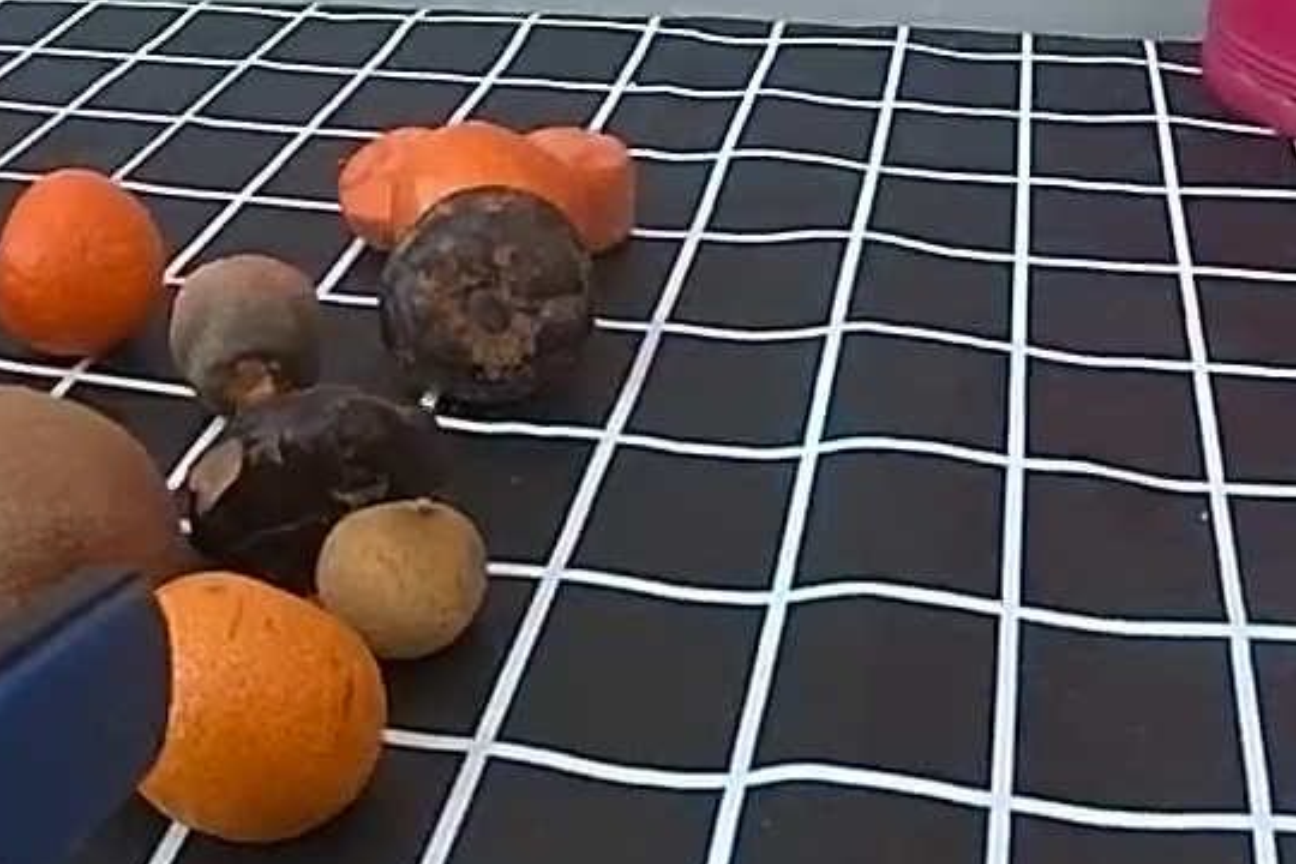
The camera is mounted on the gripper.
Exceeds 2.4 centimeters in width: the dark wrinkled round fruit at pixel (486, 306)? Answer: Yes.
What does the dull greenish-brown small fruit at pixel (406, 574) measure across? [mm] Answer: 27 millimeters.
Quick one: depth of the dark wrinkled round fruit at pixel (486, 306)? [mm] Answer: 346 millimeters.
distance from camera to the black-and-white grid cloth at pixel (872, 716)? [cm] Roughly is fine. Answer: 27 centimeters.
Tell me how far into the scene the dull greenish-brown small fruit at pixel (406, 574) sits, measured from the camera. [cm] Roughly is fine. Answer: 27 centimeters.
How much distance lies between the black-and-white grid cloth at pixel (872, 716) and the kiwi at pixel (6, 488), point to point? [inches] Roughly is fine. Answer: 5 inches.
